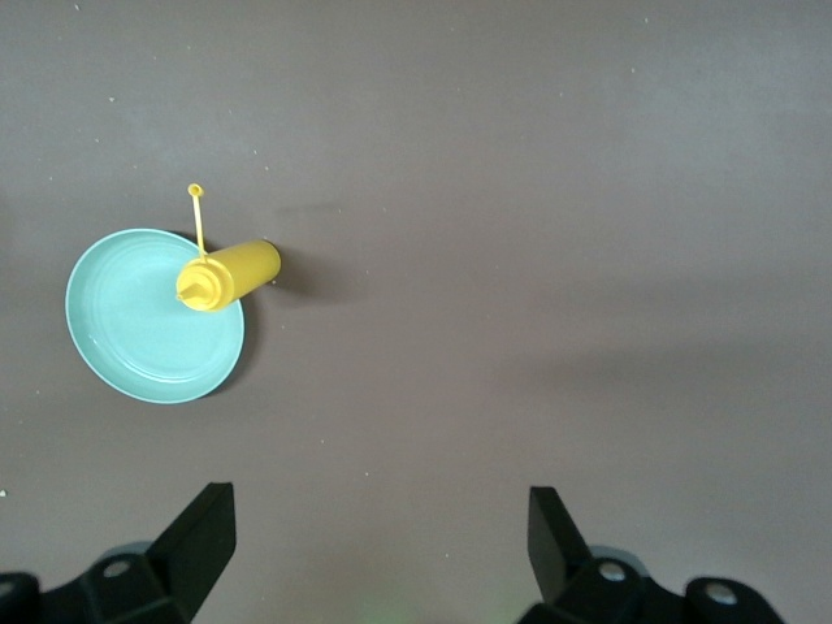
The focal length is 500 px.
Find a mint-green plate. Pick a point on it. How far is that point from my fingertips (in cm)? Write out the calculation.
Where the fingertips would meet: at (386, 497), depth: about 16.4 cm
Mint-green plate: at (163, 351), depth: about 57.0 cm
Forward = object depth - fingertip depth = 57.0 - 16.4 = 40.6 cm
Right of the fingertips: about -28.1 cm
Down from the fingertips: about -1.7 cm
Distance = sqrt(forward^2 + right^2 + down^2) = sqrt(40.6^2 + (-28.1)^2 + (-1.7)^2) = 49.4 cm
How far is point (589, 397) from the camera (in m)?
0.568
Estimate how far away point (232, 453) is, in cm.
60.7
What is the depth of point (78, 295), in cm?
54.7
